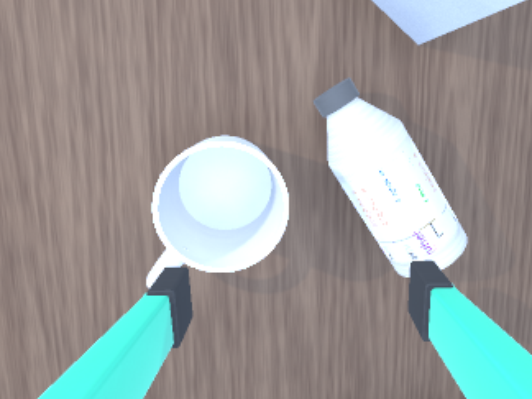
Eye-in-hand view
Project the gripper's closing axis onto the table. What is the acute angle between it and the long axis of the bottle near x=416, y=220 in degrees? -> 58
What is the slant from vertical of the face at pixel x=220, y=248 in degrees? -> 0
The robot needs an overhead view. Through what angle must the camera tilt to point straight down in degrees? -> 12
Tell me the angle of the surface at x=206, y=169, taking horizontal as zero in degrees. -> 0
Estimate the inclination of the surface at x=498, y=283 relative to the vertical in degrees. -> 90
